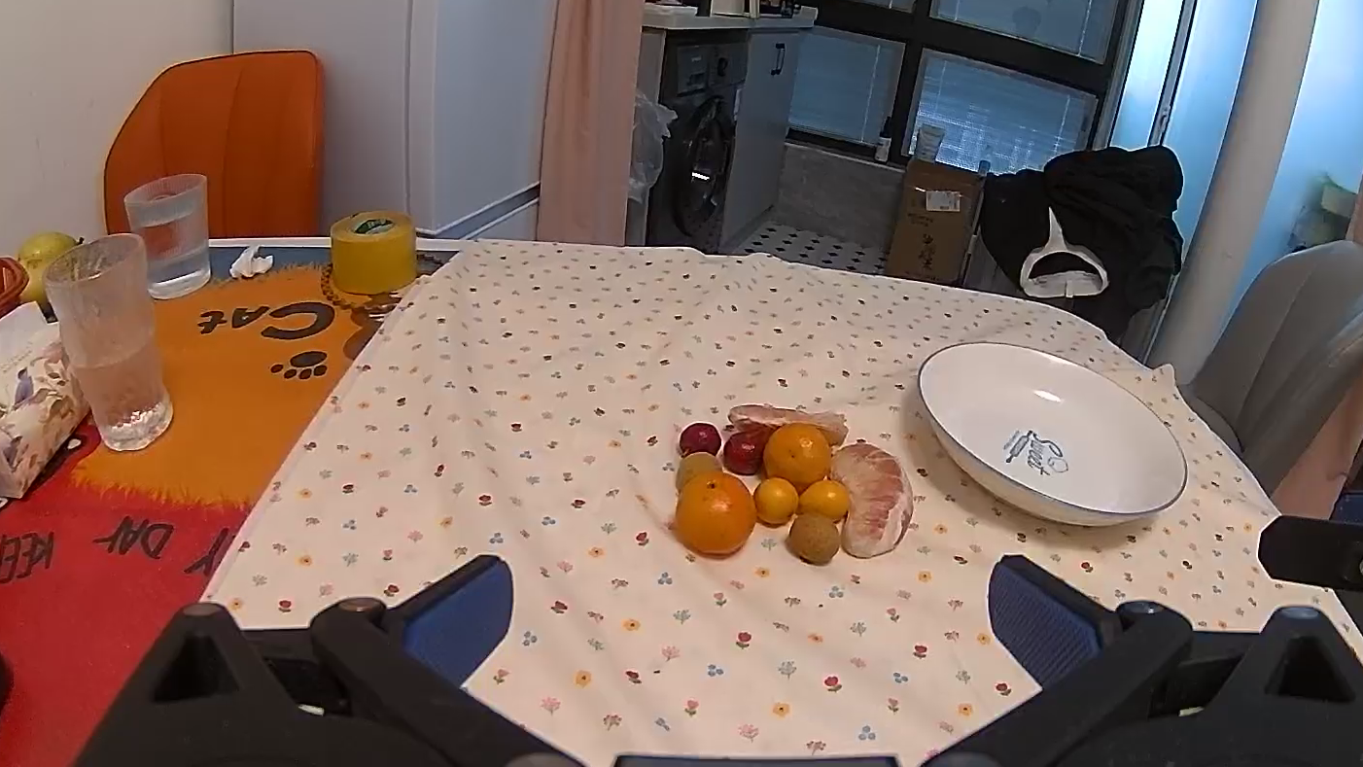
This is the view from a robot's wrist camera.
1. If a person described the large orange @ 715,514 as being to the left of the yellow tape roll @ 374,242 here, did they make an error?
Yes.
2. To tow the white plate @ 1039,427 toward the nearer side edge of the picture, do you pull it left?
No.
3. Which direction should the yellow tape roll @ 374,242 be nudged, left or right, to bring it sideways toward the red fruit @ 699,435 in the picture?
Right.
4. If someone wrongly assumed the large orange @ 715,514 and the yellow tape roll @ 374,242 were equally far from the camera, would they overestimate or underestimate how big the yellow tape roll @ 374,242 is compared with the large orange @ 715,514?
Underestimate.
